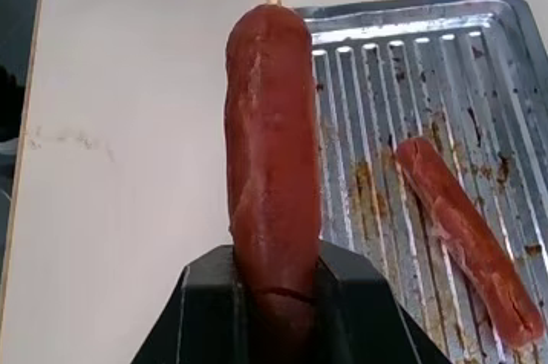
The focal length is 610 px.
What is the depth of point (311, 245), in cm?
8.4
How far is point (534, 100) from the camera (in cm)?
26.1
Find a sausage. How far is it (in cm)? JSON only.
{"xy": [467, 234], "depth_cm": 22.8}
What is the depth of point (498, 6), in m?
0.284
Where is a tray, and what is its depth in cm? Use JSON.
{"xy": [446, 69], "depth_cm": 27.6}
